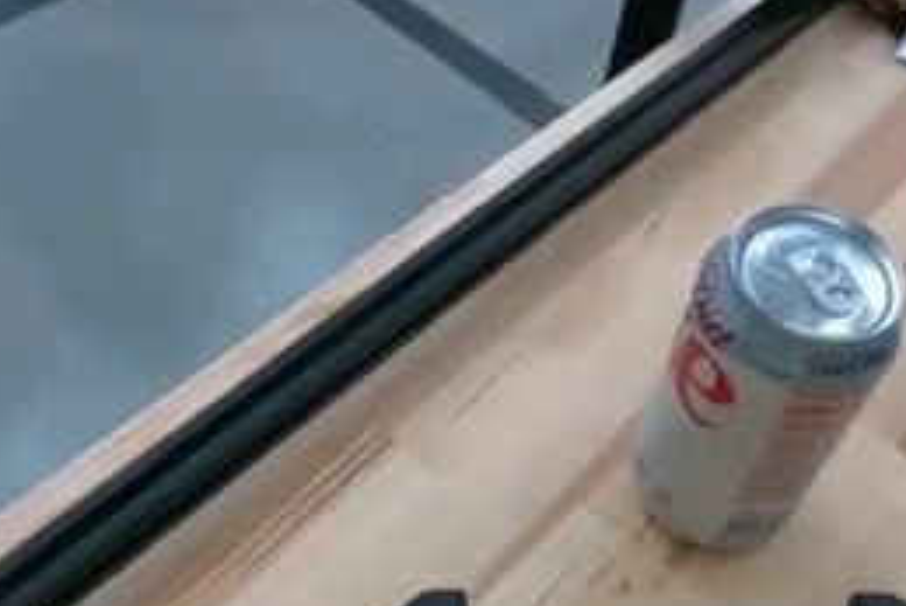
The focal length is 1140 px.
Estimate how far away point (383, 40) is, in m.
1.869
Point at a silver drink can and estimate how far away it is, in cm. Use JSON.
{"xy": [771, 373], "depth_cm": 33.4}
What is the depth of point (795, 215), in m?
0.350
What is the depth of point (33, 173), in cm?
159.5
